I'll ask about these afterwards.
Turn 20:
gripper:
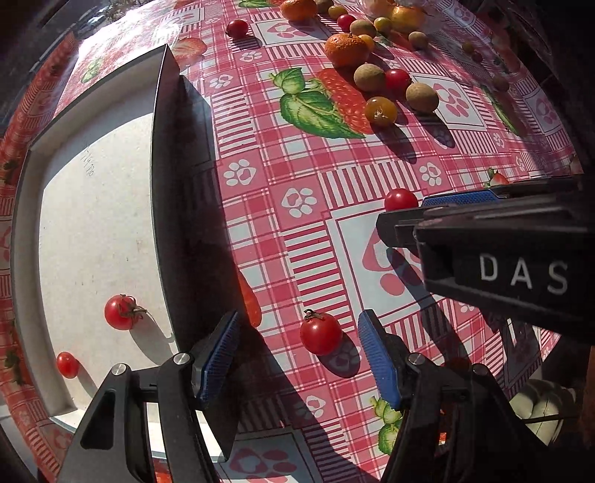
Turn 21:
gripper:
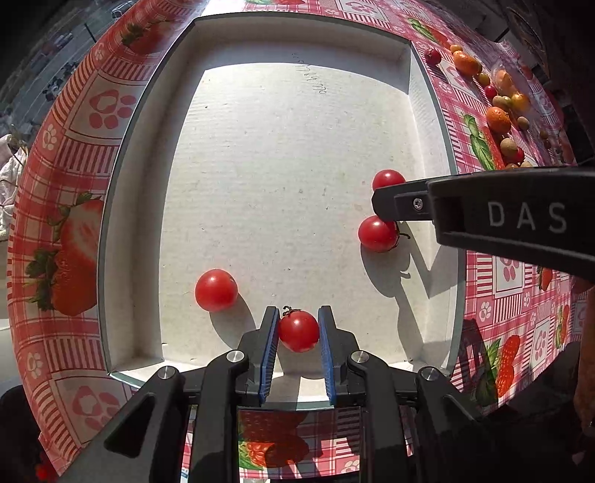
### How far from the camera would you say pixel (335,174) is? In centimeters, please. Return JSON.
{"answer_cm": 13.9}

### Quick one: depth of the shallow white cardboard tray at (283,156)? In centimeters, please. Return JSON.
{"answer_cm": 13.6}

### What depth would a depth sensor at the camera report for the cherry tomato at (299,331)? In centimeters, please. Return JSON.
{"answer_cm": 10.9}

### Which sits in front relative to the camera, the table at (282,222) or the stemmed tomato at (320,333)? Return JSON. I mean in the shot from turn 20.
{"answer": "stemmed tomato"}

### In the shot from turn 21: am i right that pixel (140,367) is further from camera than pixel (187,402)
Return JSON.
{"answer": true}

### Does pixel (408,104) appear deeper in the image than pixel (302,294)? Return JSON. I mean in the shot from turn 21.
{"answer": true}

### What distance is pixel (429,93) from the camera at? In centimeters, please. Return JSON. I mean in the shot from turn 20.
{"answer_cm": 12.0}

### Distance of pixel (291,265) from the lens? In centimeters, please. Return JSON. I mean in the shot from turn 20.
{"answer_cm": 12.6}

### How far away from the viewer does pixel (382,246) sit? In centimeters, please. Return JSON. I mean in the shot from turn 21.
{"answer_cm": 12.3}

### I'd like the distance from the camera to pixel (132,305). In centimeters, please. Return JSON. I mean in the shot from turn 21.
{"answer_cm": 11.7}

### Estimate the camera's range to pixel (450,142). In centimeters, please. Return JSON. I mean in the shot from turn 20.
{"answer_cm": 14.1}

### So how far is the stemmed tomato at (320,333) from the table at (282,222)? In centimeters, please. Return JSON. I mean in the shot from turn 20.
{"answer_cm": 6.3}

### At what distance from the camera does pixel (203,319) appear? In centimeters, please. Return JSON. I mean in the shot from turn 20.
{"answer_cm": 12.0}

